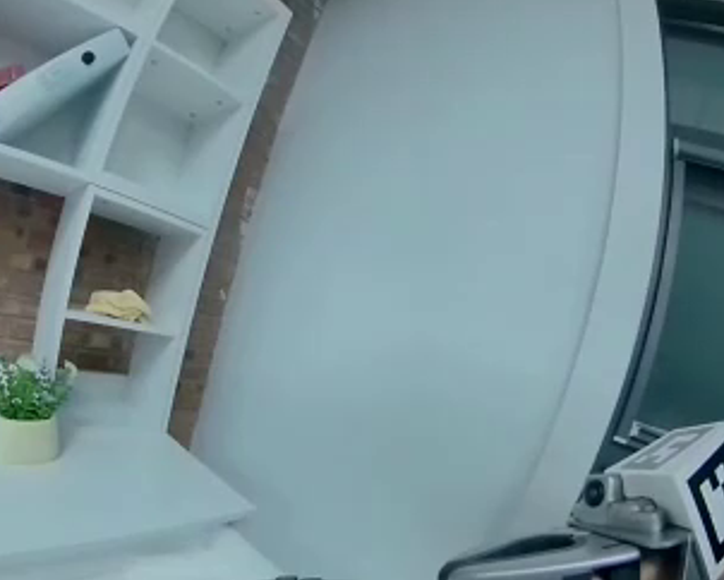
Looking at this photo, what's the depth of point 61,506? (Unit: centimetres) A rough figure will do. Tell me briefly.
=> About 34 cm from the camera.
From this vantage point, how far off is point 490,485? (Unit: centimetres) A rough figure will do. Tell me briefly.
=> Roughly 65 cm.
At what distance from the camera does point 63,446 appear? (Unit: centimetres) A rough figure will do. Tell me briefly.
=> Roughly 49 cm from the viewpoint.
Is it the case that point 483,317 lies farther from the camera than point 34,164?
=> Yes.
How far into the scene is point 41,307, counting from the camera? (Unit: centimetres) A rough figure will do. Tell me briefly.
=> Around 65 cm.
Find the depth of point 463,494. (Unit: centimetres) A rough figure will do. Tell me briefly.
=> About 67 cm from the camera.
